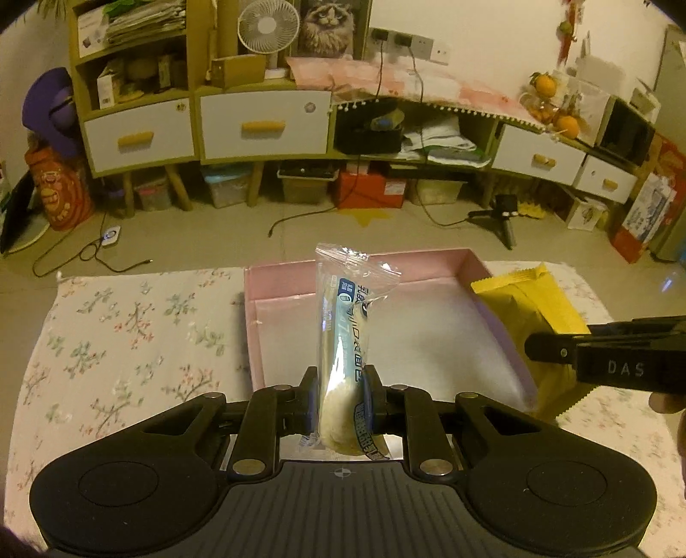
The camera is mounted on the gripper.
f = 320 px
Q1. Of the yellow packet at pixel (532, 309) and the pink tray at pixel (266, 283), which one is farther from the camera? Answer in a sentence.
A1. Between the pink tray at pixel (266, 283) and the yellow packet at pixel (532, 309), the greater distance from the camera belongs to the pink tray.

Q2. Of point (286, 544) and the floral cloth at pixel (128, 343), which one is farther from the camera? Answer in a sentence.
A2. Between the floral cloth at pixel (128, 343) and point (286, 544), the greater distance from the camera belongs to the floral cloth at pixel (128, 343).

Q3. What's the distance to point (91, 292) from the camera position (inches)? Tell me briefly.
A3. Point (91, 292) has a depth from the camera of 12.1 inches.

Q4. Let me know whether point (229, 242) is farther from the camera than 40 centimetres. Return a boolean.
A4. True

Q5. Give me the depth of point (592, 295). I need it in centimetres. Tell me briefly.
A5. The distance between the lens and point (592, 295) is 40.2 centimetres.

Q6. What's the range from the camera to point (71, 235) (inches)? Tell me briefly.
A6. Point (71, 235) sits 33.4 inches from the camera.

